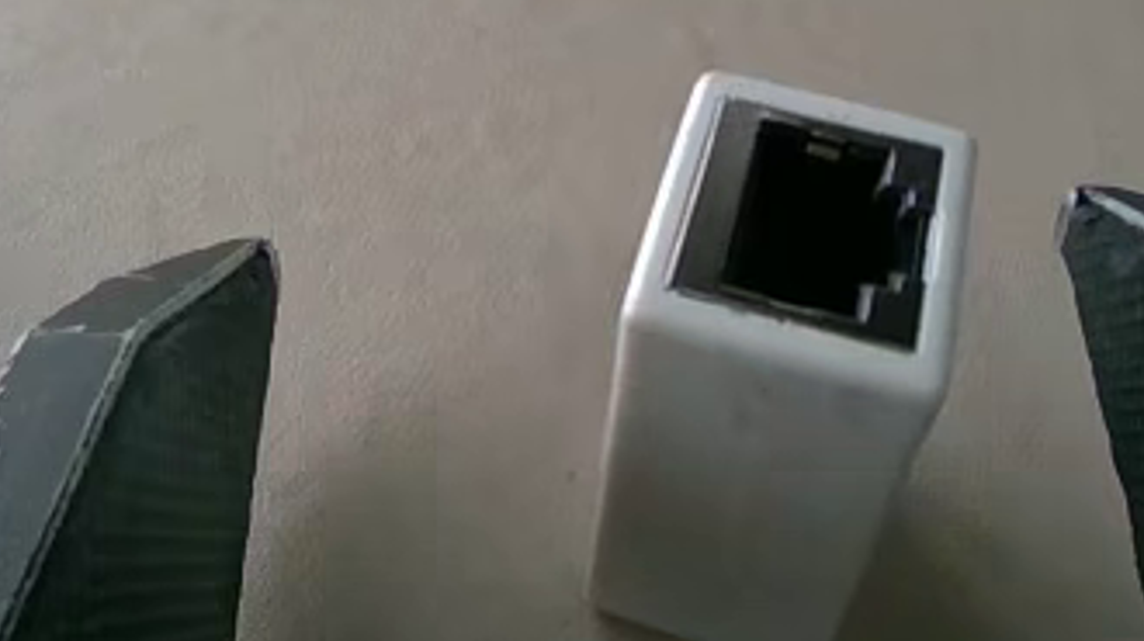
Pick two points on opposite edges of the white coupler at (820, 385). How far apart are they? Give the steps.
Actual size ≈ 1.9 cm
Edges: (618, 335), (938, 415)
Size in the image = √((938 - 618)² + (415 - 335)²) = 330 px
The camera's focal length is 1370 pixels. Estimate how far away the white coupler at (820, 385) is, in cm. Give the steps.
Distance from the camera = focal length × actual size / size in the image = 1370 × 1.9 / 330 = 7.9 cm
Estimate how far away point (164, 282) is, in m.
0.09
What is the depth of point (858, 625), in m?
0.10
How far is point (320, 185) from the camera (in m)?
0.13
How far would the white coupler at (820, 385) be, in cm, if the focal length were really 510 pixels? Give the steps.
Distance from the camera = focal length × actual size / size in the image = 510 × 1.9 / 330 = 2.9 cm
